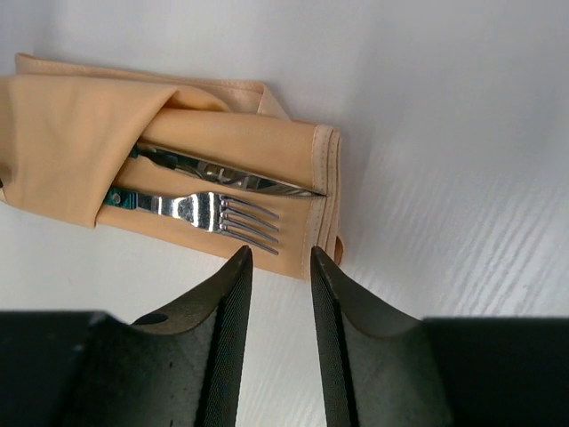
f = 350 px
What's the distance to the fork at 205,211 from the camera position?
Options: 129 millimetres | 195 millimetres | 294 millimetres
195 millimetres
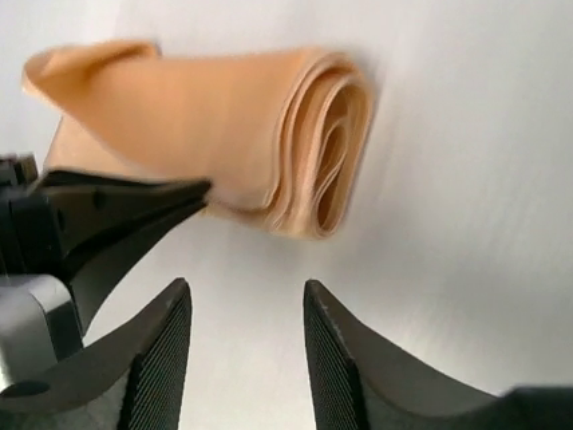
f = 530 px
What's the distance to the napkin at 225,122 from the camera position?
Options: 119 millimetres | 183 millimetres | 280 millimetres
280 millimetres
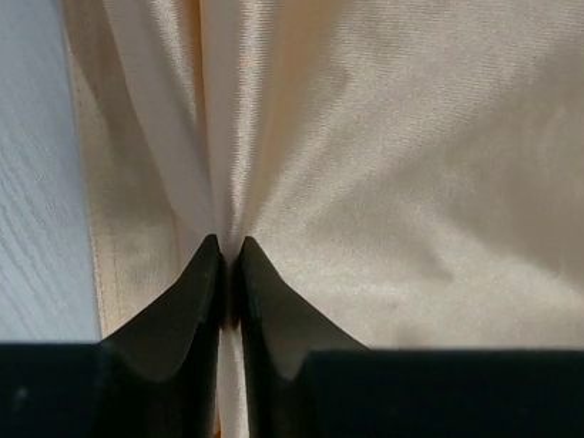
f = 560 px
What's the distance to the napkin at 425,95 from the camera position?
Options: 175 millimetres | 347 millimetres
175 millimetres
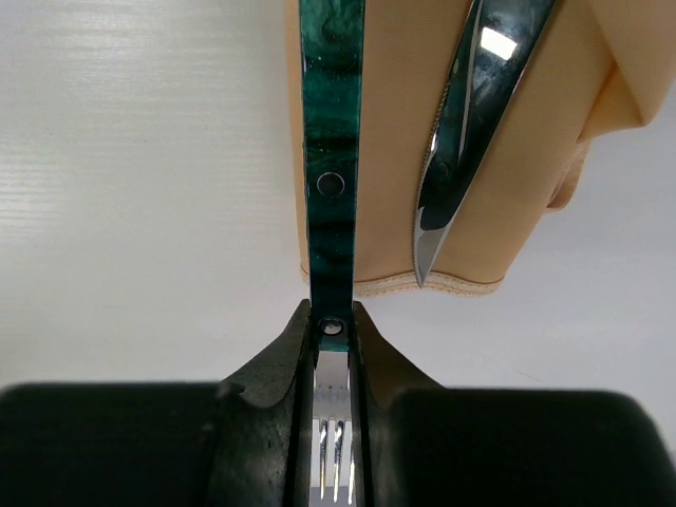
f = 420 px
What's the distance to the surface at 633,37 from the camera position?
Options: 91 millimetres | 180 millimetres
91 millimetres
